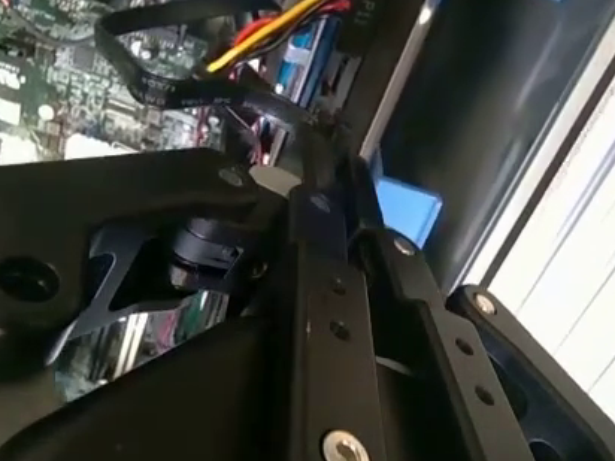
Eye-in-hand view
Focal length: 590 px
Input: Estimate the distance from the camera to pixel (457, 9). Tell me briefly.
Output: Close to 291 mm.
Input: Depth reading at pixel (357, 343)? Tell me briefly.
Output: 82 mm from the camera.
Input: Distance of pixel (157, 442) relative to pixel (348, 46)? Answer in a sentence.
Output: It's about 128 mm.
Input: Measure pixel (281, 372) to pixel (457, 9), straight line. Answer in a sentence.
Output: I'd say 263 mm.
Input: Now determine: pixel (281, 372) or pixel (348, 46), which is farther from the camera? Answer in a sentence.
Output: My answer is pixel (348, 46).
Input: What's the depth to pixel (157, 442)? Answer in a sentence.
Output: That's 65 mm.
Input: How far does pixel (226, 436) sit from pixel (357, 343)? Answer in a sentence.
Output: The distance is about 22 mm.
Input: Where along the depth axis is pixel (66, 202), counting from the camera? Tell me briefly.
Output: Roughly 83 mm.
